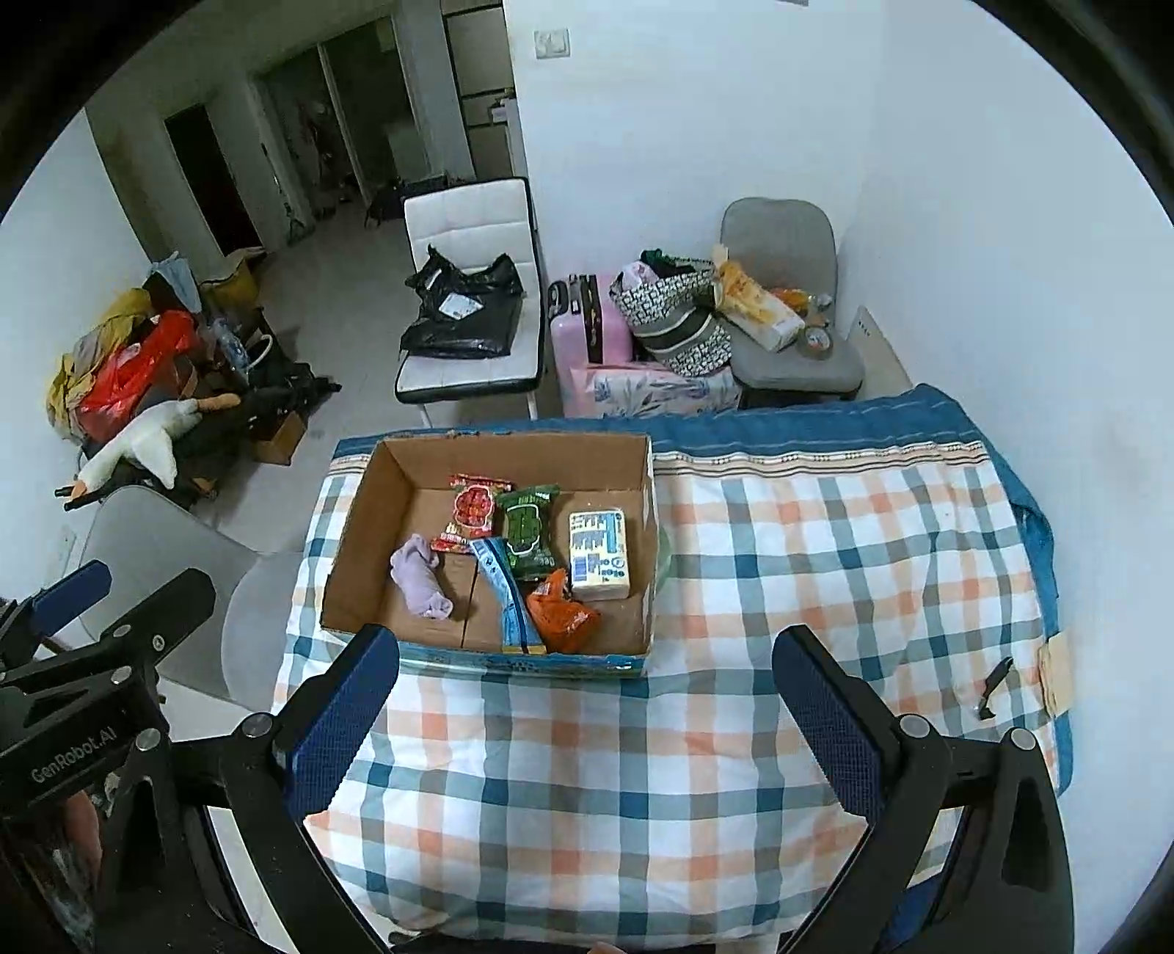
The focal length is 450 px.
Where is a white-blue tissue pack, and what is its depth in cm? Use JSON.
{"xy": [600, 552], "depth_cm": 48.1}
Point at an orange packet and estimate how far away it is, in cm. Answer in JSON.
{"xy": [562, 615], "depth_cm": 45.1}
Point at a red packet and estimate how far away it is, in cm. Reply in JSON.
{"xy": [474, 508], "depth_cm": 54.8}
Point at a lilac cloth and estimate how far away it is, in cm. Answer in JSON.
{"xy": [420, 578], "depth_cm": 48.3}
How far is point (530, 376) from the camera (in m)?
1.157
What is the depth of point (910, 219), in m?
0.730
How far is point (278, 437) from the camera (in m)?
1.573
